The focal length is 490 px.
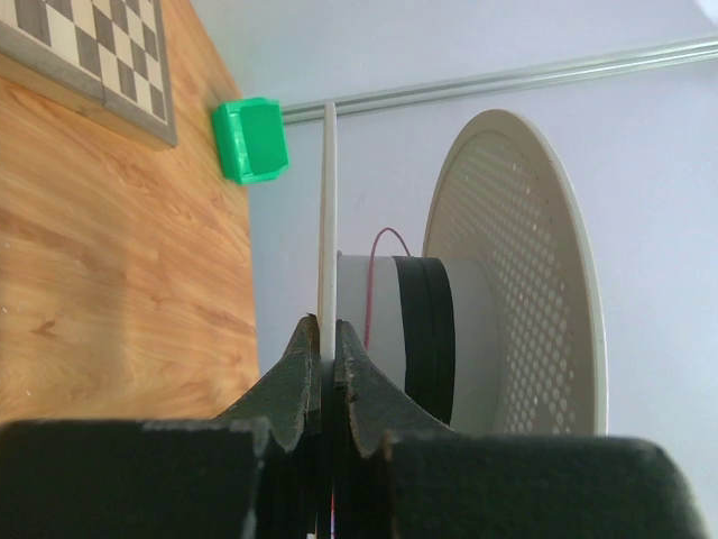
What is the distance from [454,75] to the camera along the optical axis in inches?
37.25

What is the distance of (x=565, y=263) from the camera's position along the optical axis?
0.14 meters

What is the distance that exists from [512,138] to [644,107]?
3.000 ft

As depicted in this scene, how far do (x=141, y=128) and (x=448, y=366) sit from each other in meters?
0.39

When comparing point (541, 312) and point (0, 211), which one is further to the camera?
point (0, 211)

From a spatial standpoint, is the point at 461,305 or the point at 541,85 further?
the point at 541,85

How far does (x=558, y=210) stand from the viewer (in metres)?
0.14

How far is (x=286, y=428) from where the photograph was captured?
70mm

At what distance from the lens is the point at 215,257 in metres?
0.66

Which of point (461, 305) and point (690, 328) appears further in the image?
point (690, 328)

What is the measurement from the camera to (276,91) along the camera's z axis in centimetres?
92.1

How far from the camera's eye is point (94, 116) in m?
0.39

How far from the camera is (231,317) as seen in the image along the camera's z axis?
697 millimetres

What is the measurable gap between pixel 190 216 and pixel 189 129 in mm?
120

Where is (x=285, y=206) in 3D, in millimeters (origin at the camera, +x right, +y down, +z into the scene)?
(-143, -122, 933)

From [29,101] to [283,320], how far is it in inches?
23.54

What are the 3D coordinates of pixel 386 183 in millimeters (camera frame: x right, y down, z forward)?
(51, -166, 943)

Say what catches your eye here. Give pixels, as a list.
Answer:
- thin red cable (370,275)
